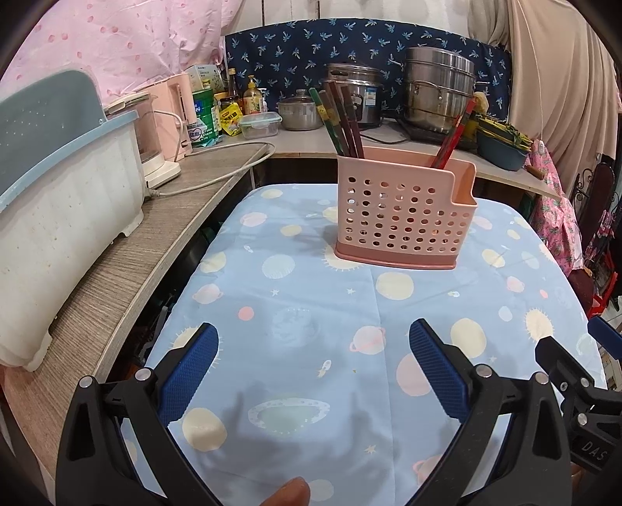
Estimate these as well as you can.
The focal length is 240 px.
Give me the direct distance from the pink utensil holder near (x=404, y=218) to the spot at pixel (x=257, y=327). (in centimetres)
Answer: That's roughly 21.5 centimetres.
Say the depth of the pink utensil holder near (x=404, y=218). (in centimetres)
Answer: Roughly 27.2 centimetres from the viewpoint.
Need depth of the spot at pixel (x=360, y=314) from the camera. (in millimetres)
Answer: Approximately 263 millimetres.
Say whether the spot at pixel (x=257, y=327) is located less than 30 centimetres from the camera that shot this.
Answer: yep
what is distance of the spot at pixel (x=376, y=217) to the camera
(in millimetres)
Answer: Roughly 282 millimetres from the viewpoint.
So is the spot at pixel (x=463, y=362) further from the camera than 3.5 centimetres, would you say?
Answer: yep
